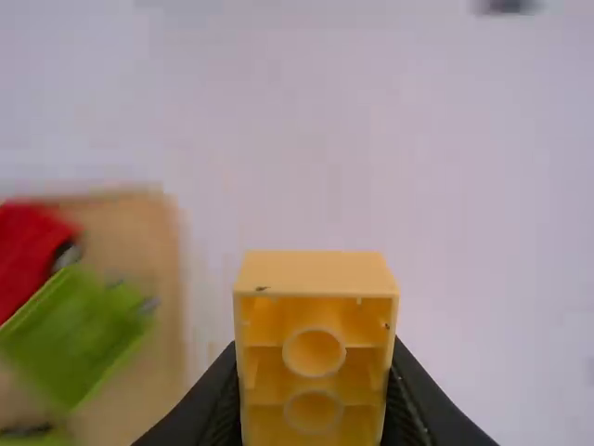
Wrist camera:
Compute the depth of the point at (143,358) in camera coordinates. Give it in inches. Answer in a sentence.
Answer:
The camera is separated from the point at (143,358) by 10 in.
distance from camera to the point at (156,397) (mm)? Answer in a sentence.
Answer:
Measured from the camera, the point at (156,397) is 243 mm away.
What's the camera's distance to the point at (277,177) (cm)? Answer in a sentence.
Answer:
Relative to the camera, the point at (277,177) sits at a depth of 31 cm.
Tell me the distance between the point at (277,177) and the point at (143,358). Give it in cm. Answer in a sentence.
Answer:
The distance separating the point at (277,177) and the point at (143,358) is roughly 17 cm.
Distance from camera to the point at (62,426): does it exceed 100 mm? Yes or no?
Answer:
Yes
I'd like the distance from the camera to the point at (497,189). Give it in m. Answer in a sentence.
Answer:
The estimated depth of the point at (497,189) from the camera is 0.34 m.
